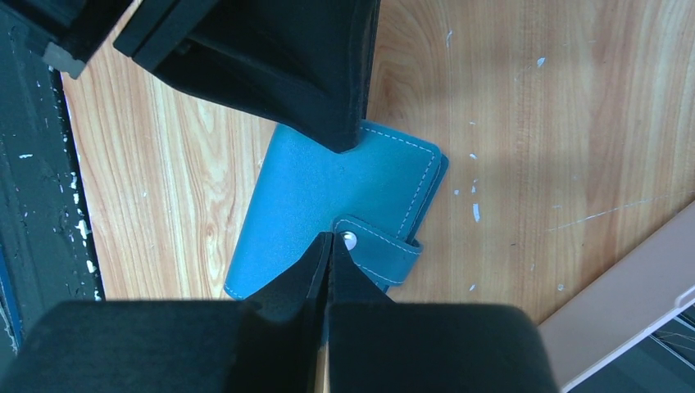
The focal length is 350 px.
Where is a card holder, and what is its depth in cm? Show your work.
Pixel: (358, 192)
Edge pixels: (253, 195), (421, 246)
Size in the image = √((421 - 253)² + (246 - 195)²) = 176 px
True size ≈ 8.1 cm
Depth = focal length · true size / size in the image = 350 · 8.1 / 176 = 16.1 cm
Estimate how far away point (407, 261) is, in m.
0.154
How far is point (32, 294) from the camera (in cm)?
21.7
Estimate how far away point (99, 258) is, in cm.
20.4
